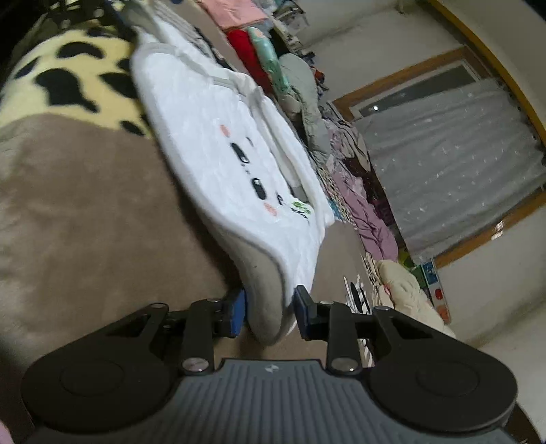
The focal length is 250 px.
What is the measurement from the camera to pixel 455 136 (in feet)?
4.58

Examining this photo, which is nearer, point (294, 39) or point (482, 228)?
point (482, 228)

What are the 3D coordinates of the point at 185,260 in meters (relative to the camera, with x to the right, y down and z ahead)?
(-0.047, 0.016, 0.136)

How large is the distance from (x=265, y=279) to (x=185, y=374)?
4.10 inches

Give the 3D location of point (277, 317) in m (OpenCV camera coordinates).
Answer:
(0.005, 0.052, 0.149)

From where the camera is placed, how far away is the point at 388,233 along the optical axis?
143.0 cm

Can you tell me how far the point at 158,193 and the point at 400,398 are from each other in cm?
14.8

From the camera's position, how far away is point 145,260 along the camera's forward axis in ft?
0.36

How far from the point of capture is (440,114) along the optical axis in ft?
4.69

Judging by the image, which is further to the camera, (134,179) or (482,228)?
(482,228)

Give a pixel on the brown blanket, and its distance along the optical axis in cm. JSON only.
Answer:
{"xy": [85, 212], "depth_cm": 9.0}

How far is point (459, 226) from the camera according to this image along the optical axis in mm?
1392

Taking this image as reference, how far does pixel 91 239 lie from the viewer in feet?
0.29

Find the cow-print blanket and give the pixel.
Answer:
(61, 79)

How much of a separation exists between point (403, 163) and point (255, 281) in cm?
177.8

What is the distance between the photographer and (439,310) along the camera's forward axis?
1.47m

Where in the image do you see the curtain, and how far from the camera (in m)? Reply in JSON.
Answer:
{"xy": [443, 164], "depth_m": 1.447}

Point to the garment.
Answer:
(222,143)

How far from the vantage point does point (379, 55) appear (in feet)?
5.42

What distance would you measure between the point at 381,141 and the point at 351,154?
356 mm

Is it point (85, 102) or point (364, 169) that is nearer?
point (85, 102)
